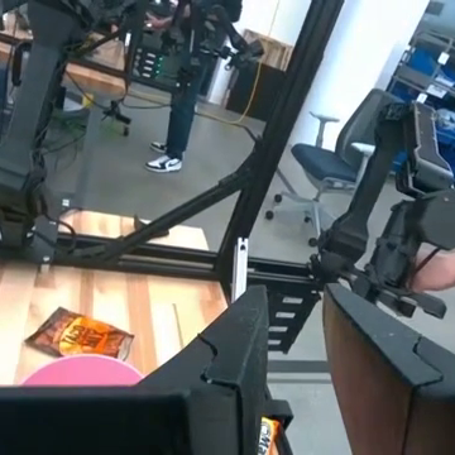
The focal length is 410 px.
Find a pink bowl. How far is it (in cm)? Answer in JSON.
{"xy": [87, 368], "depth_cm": 46.9}
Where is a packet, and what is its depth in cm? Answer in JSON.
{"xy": [71, 334], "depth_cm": 57.1}
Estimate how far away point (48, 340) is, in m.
0.552
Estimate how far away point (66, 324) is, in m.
0.584
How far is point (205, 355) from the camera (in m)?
0.067
